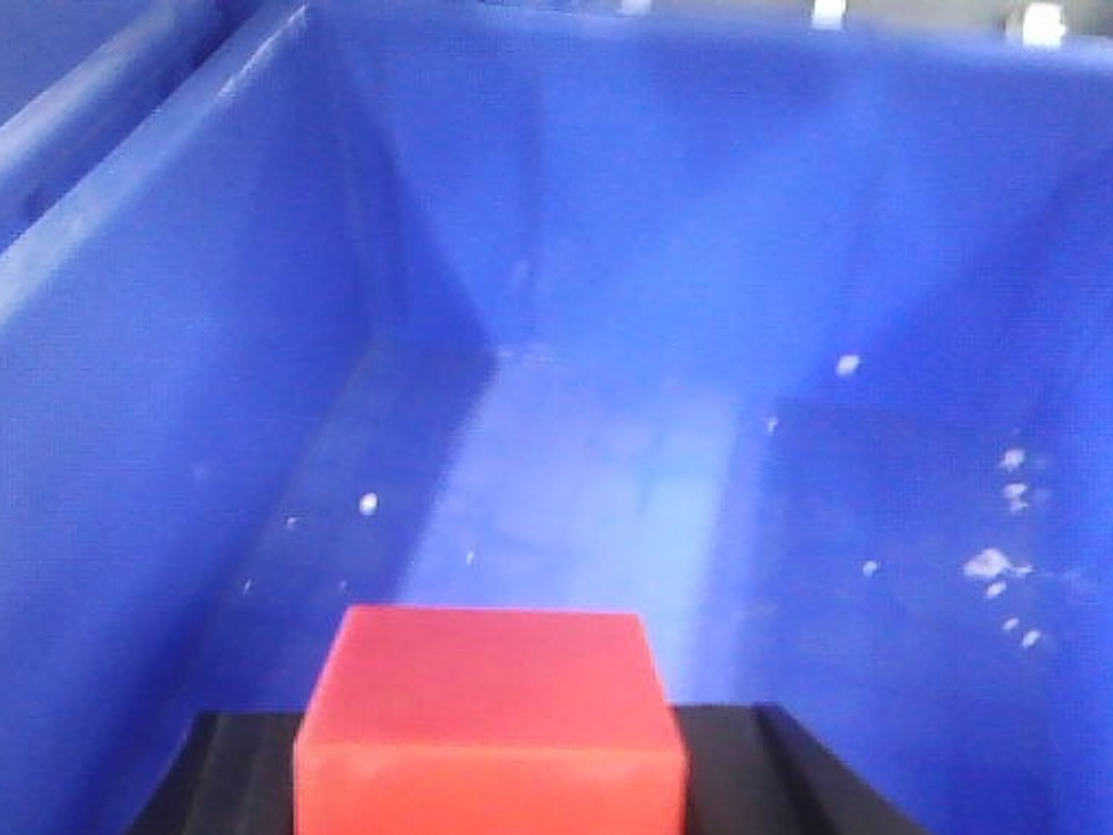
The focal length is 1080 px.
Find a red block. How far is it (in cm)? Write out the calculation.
Location: (491, 768)
Endpoints: (296, 829), (680, 829)
Size in the image = 680 − 296 = 384 px
True size ≈ 3.2 cm
Depth = focal length × true size / size in the image = 1080 × 3.2 / 384 = 9.0 cm
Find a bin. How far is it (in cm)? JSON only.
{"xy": [763, 338], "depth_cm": 48.3}
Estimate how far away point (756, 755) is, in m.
0.10
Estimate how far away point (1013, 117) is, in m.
0.40
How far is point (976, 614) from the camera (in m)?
0.41
